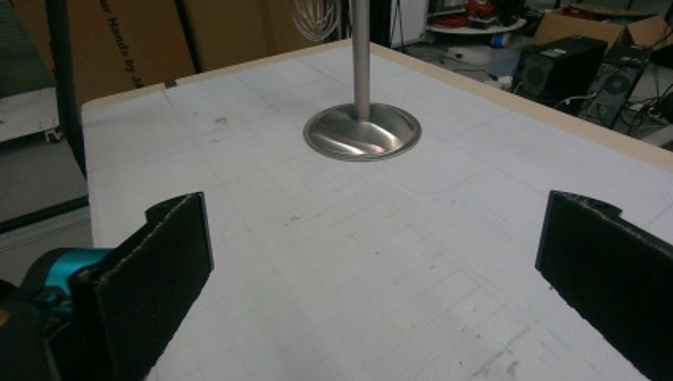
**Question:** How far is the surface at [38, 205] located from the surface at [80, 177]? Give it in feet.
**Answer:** about 0.6 feet

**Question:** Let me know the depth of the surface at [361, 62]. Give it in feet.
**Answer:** about 1.3 feet

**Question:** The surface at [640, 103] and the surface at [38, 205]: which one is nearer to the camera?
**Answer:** the surface at [38, 205]

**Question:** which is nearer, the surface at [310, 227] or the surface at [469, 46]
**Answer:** the surface at [310, 227]

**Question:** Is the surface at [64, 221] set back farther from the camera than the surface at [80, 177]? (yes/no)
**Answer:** no

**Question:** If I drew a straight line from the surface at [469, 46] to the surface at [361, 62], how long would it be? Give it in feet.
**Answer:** about 9.0 feet

